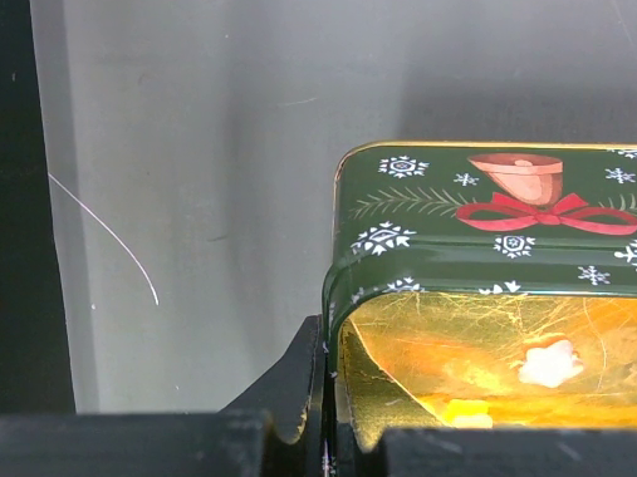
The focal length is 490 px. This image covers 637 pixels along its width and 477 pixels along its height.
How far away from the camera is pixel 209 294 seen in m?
0.206

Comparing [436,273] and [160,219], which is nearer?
[436,273]

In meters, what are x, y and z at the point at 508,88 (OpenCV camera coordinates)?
(0.070, -0.055, 0.182)

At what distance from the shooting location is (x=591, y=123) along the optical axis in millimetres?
185

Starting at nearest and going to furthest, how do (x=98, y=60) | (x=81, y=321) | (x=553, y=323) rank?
(x=553, y=323)
(x=98, y=60)
(x=81, y=321)

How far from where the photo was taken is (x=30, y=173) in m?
0.159

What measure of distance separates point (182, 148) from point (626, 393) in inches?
7.09

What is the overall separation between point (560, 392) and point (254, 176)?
0.134 m

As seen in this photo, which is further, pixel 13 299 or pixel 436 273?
pixel 13 299

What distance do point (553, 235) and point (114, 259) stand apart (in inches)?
6.62

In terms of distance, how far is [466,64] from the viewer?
18.0 cm

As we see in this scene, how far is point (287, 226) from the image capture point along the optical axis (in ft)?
0.649

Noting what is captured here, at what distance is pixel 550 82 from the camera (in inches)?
7.15

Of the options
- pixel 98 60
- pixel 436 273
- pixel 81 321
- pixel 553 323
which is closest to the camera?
pixel 436 273

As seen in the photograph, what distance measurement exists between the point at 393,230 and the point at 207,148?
11.2cm

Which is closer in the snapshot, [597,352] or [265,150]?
[597,352]

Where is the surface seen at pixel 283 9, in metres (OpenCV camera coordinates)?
(-0.012, -0.080, 0.176)

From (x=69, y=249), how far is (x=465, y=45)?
173 millimetres

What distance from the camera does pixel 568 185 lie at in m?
0.109

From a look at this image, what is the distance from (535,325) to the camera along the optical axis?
150 mm

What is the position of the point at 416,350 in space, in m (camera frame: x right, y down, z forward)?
(0.032, 0.036, 0.157)

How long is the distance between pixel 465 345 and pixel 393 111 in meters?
0.089

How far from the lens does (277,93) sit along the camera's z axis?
184mm
